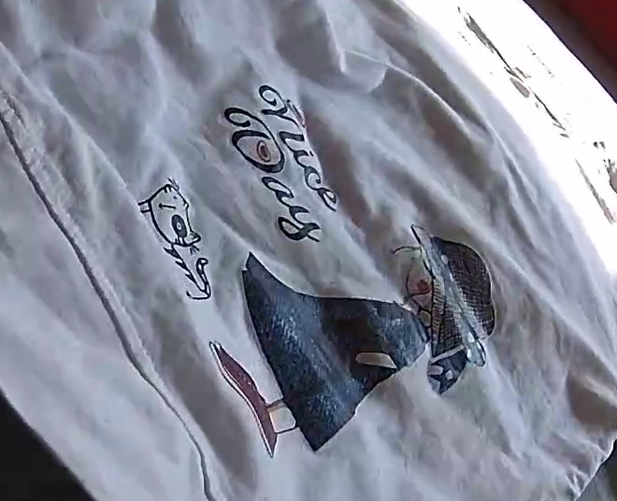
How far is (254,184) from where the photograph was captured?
0.28 meters

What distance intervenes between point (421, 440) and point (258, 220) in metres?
0.11

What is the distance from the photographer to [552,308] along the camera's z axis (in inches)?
14.25

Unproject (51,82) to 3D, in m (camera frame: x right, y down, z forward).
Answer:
(-0.080, -0.057, 0.211)

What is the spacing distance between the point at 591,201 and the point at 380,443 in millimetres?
305

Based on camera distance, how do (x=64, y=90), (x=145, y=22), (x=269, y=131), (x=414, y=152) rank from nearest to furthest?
(x=64, y=90) < (x=145, y=22) < (x=269, y=131) < (x=414, y=152)

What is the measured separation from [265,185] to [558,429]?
18.5 cm

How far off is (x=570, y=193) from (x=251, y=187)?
273 mm

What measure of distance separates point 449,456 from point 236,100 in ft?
0.57

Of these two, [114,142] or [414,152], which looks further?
[414,152]

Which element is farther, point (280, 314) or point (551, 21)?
point (551, 21)

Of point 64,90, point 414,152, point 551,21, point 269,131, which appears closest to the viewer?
point 64,90

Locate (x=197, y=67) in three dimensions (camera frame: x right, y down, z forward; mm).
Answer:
(-43, -77, 283)

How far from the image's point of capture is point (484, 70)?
48.3 cm

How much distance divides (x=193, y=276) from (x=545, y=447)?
0.19 m

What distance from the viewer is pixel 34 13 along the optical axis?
209 millimetres

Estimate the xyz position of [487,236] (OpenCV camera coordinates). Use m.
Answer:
(0.093, -0.009, 0.356)

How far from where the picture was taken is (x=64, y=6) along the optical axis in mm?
219

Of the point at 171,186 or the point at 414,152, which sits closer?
the point at 171,186

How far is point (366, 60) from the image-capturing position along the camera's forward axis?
37.6cm

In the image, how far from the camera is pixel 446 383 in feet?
0.96

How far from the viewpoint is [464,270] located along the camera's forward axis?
13.13 inches

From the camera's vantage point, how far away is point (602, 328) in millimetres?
401
